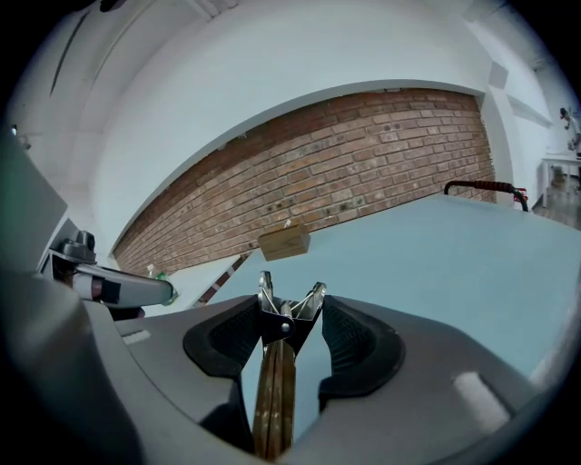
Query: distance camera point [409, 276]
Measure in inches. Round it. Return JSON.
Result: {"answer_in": 9}
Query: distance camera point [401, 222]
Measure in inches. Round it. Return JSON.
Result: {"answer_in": 18}
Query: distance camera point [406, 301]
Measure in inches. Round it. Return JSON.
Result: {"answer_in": 7}
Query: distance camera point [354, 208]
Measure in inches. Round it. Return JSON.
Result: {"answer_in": 27}
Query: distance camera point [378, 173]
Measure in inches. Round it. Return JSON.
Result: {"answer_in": 24}
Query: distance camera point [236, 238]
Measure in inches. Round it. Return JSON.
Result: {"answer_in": 33}
